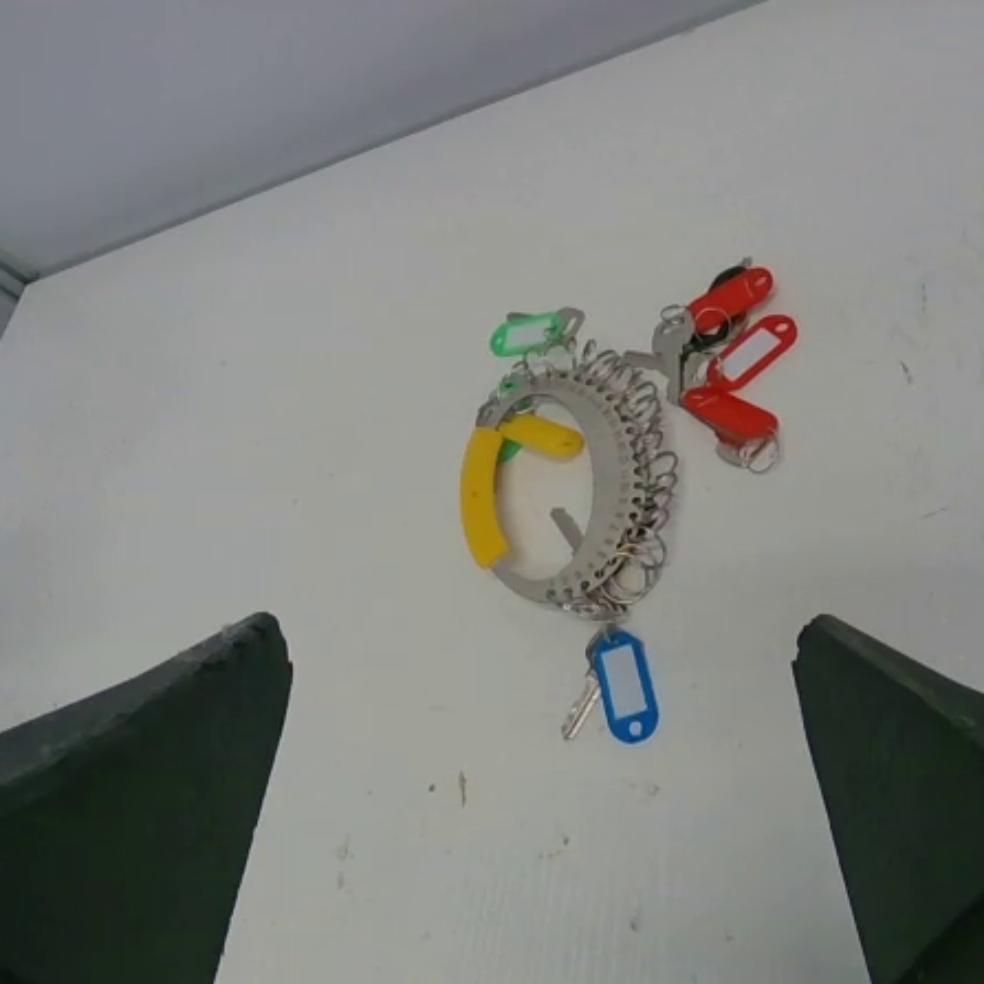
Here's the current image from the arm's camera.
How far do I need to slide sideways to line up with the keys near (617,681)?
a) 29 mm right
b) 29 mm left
a

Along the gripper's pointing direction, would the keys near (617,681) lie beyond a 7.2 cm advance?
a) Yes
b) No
a

